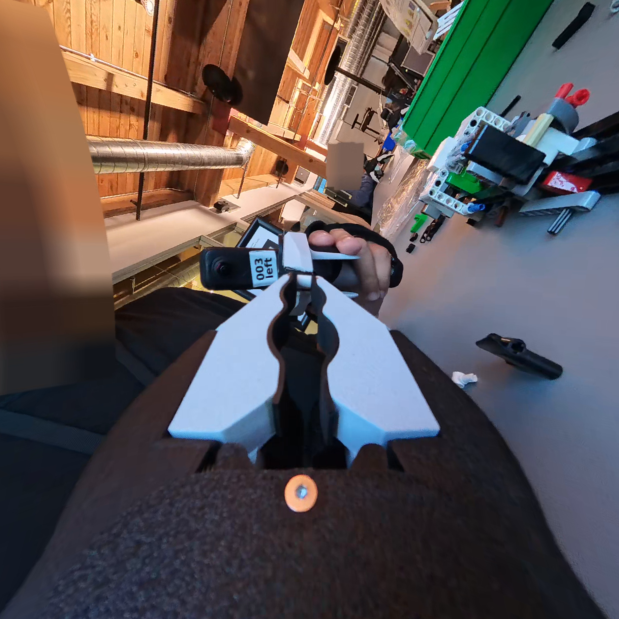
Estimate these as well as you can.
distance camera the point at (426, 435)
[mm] The camera is 64 millimeters from the point at (426, 435).
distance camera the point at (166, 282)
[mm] The camera is 3494 millimeters from the point at (166, 282).
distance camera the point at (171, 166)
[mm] The camera is 2647 millimeters from the point at (171, 166).
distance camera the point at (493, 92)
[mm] The camera is 410 millimeters from the point at (493, 92).
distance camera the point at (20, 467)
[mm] The camera is 206 millimeters from the point at (20, 467).
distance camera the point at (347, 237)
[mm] The camera is 209 millimeters from the point at (347, 237).
